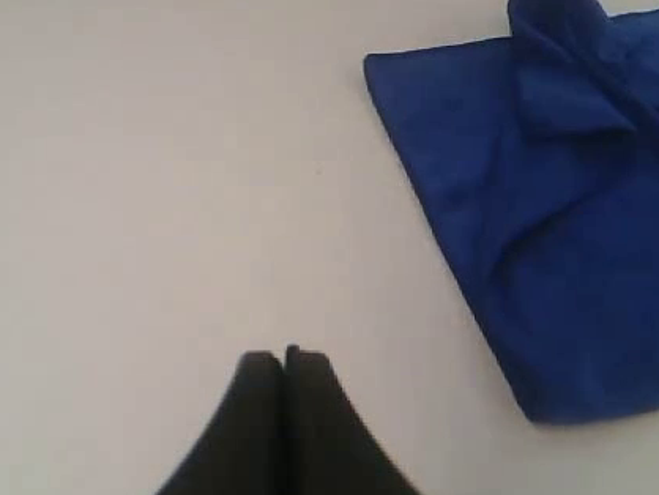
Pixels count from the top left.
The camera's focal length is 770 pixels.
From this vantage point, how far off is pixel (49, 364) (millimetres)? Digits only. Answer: 412
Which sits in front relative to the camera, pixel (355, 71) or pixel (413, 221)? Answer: pixel (413, 221)
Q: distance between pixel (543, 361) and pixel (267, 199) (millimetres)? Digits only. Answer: 192
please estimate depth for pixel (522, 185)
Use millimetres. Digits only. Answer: 511
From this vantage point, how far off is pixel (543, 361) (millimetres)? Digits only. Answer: 430
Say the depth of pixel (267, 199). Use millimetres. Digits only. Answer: 500
